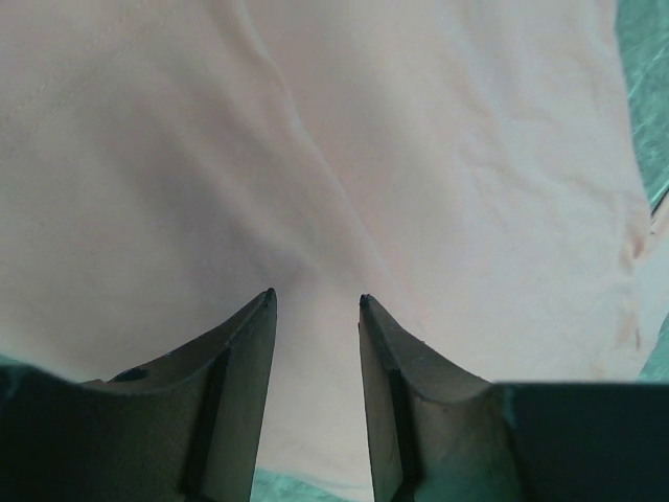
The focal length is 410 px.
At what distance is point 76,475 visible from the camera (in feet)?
0.135

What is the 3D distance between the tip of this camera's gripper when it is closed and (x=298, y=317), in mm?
62

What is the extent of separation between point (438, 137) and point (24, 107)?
17.0cm

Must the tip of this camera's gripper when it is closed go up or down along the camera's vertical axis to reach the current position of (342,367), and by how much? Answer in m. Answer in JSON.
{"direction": "down", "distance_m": 0.049}

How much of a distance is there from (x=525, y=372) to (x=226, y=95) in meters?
0.342

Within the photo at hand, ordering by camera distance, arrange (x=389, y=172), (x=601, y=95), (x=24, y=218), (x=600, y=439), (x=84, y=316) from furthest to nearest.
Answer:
(x=601, y=95) → (x=389, y=172) → (x=84, y=316) → (x=24, y=218) → (x=600, y=439)

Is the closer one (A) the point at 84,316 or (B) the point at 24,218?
(B) the point at 24,218

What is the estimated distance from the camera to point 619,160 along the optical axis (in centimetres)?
29.7

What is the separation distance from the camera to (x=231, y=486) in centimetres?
8.9

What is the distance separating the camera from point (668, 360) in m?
0.564

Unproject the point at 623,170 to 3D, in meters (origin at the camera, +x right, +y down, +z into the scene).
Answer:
(0.220, -0.063, 0.306)

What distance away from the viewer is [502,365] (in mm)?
337

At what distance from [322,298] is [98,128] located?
12.4 centimetres

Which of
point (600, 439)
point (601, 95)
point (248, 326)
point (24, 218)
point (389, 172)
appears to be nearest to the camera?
point (600, 439)

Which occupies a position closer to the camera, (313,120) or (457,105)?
(313,120)

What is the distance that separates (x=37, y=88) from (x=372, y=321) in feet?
0.404

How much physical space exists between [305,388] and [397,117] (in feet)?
0.502

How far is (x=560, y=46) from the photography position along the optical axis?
8.75 inches

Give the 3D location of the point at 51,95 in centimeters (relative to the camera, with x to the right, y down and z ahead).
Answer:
(-8.7, -4.9, 12.6)

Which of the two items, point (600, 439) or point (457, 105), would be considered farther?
point (457, 105)

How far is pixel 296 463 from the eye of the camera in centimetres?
25.8

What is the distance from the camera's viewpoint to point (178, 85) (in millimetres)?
141

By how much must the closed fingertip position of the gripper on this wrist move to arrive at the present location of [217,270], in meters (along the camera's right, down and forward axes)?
(-0.044, -0.010, 0.028)

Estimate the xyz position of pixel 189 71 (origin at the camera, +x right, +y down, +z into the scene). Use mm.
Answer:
(-50, -63, 141)

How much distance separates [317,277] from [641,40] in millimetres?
252

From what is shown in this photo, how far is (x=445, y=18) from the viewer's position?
0.592ft

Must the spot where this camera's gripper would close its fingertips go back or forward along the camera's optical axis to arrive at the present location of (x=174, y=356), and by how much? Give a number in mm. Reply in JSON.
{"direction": "back", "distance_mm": 62}
